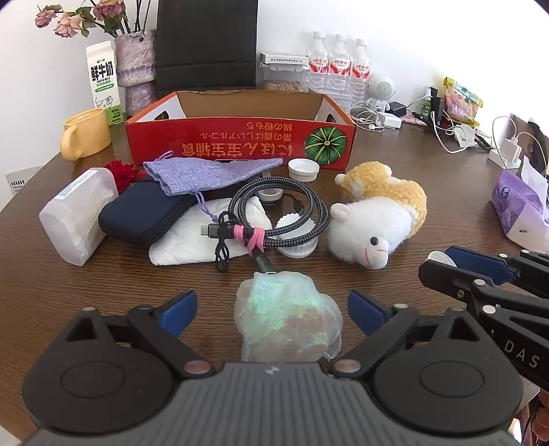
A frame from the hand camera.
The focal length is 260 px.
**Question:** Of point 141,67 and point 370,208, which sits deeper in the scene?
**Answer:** point 141,67

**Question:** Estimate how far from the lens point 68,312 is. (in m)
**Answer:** 0.159

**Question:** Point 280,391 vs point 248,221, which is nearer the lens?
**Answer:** point 280,391

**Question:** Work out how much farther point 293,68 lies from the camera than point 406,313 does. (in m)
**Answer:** 0.428

